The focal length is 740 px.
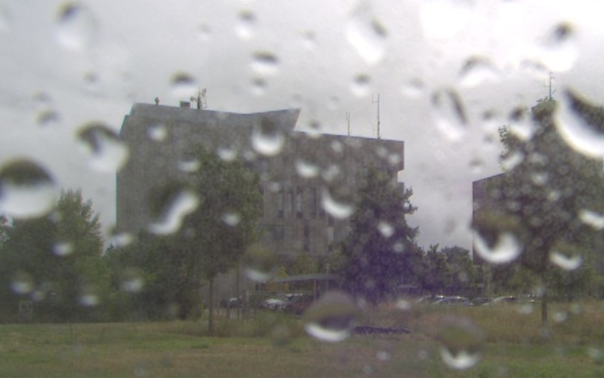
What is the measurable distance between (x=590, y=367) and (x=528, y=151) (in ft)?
30.5

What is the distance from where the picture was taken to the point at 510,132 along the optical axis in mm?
21969

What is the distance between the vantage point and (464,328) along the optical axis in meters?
23.1

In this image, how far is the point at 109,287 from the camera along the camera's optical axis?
5377cm

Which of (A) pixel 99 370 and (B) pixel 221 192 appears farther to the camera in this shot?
(B) pixel 221 192

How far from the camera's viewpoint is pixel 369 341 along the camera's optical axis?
834 inches

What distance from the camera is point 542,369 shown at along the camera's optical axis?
1241 cm

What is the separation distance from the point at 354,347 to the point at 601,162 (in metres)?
9.24

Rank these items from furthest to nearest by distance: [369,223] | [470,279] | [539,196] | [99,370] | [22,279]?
1. [470,279]
2. [22,279]
3. [369,223]
4. [539,196]
5. [99,370]

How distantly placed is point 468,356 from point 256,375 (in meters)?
5.92

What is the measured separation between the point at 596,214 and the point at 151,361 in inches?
523

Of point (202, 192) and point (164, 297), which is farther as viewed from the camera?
point (164, 297)

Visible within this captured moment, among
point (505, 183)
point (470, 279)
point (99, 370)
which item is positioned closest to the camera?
point (99, 370)

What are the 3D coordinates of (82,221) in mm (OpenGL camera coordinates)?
(-14442, -2196, -51416)

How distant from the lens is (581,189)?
814 inches

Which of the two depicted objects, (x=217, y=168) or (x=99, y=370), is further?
(x=217, y=168)

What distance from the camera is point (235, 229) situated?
28.2m

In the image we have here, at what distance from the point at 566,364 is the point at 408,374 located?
3.83m

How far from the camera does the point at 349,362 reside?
49.3 ft

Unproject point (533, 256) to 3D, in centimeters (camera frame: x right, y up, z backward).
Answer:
(671, -183, -2071)

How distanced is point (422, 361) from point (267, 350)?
4872mm

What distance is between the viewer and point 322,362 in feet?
49.1

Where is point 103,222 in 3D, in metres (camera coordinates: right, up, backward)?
(-13.88, -2.38, -54.52)
